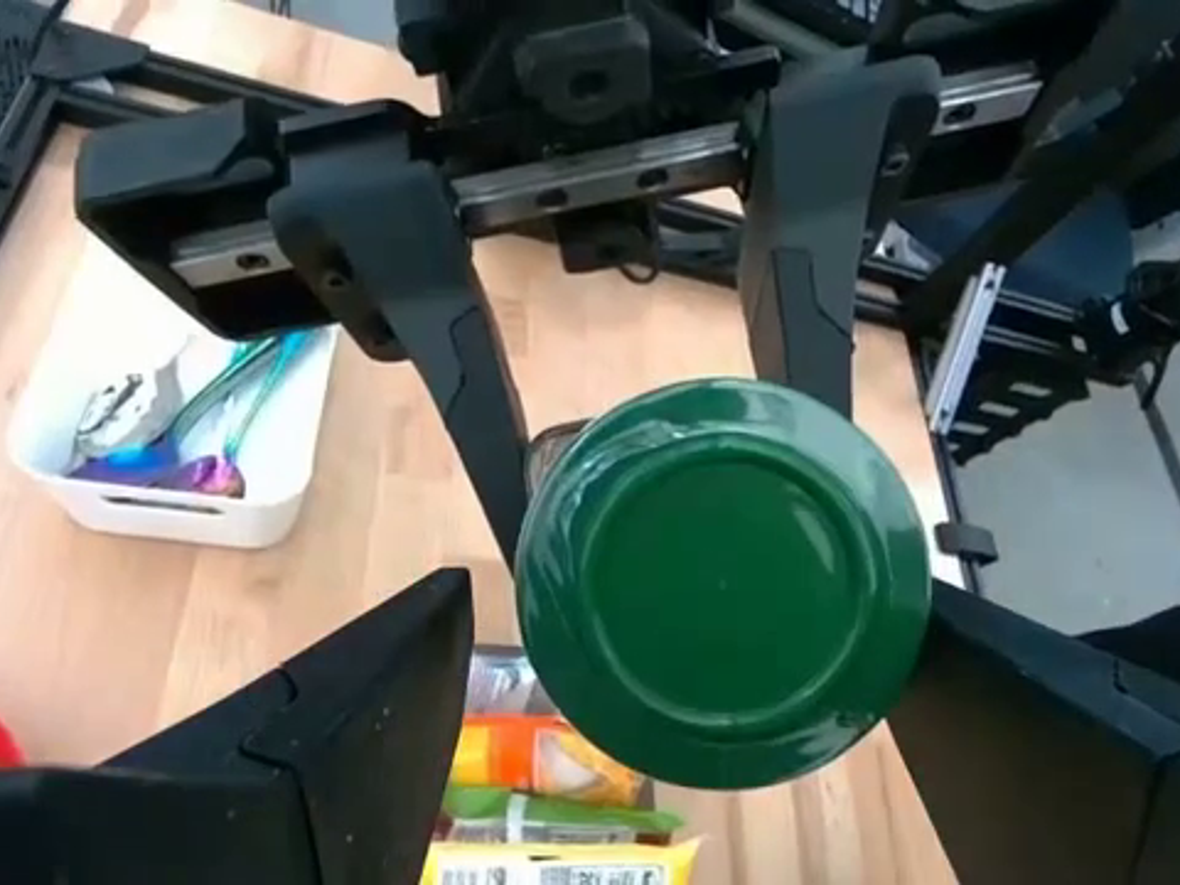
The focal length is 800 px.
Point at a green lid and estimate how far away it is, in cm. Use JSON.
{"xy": [723, 578], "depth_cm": 8.4}
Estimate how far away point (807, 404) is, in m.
0.086
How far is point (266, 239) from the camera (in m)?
0.154
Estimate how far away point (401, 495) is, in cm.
51.2
